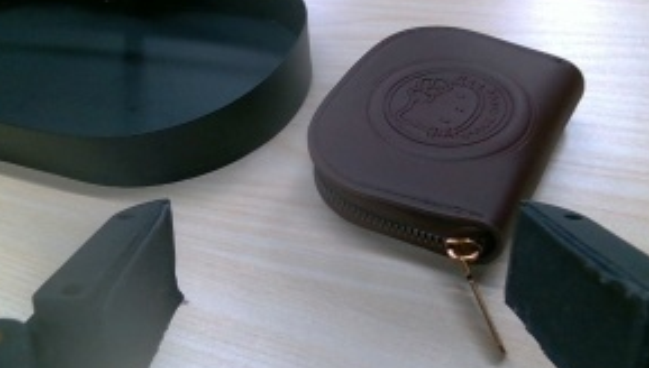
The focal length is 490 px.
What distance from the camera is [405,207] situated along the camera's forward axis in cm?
16.3

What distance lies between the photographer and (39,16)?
334 millimetres

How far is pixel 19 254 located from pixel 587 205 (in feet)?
0.73

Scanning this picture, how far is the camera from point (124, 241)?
7.9cm

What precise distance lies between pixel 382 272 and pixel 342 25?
0.17 meters

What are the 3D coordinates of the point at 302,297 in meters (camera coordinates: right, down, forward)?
(-0.008, 0.039, 0.168)

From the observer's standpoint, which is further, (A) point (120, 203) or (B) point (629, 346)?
(A) point (120, 203)

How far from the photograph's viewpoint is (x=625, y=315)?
68 mm

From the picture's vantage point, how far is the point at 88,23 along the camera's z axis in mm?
319

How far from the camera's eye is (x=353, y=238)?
183 mm

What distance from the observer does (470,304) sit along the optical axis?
0.16 meters

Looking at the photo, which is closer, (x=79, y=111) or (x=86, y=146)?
(x=86, y=146)

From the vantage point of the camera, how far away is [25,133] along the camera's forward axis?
0.668 ft

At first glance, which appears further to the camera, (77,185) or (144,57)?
(144,57)

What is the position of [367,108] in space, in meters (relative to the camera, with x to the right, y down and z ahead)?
(0.017, -0.030, 0.195)

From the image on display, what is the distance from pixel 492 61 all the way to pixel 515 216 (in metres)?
0.08

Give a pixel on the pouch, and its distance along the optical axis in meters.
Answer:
[445,126], 0.183 meters

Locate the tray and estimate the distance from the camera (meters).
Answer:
(160, 160), 0.202 meters
